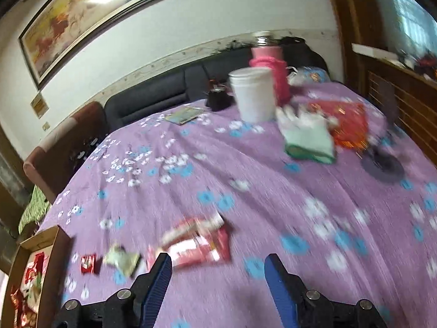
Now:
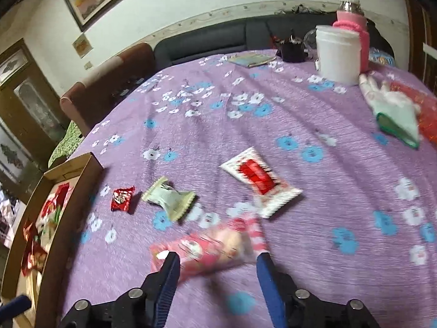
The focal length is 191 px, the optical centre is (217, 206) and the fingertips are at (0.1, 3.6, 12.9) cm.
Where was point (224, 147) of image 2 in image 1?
[158, 211]
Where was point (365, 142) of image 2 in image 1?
[273, 177]
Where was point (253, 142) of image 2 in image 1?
[179, 202]
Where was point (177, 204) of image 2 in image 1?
[127, 264]
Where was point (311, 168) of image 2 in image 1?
[225, 215]
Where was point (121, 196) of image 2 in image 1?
[87, 261]
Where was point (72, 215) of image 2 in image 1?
[52, 280]
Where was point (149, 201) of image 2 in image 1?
[108, 264]
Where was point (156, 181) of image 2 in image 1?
[112, 246]
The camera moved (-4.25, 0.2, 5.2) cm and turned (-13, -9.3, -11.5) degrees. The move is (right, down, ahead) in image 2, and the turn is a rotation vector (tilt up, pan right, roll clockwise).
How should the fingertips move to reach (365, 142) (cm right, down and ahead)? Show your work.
In image 1: (273, 177)
Lens distortion: too large to triangulate
Depth ≈ 15.1 cm
Right of the camera ≈ 15.8 cm
Down from the camera ≈ -6.9 cm
From the fingertips = (right, down, depth) - fingertips = (15.8, -6.9, 15.1) - (0.1, 3.6, 12.9) = (15.7, -10.5, 2.2) cm
Would closing now pinch that exact spot? no
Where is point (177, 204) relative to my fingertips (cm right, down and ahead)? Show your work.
In image 1: (127, 264)
Lens distortion: too large to triangulate
Depth ≈ 17.6 cm
Right of the camera = (x - centre x) × depth / focal length = (177 - 217) × 17.6 / 191 = -3.7 cm
Down from the camera = (y - centre y) × depth / focal length = (204 - 206) × 17.6 / 191 = -0.2 cm
From the fingertips = (right, down, depth) - fingertips = (-3.7, -0.2, 17.6) - (0.1, 3.6, 12.9) = (-3.8, -3.8, 4.7) cm
Would closing now pinch that exact spot? no
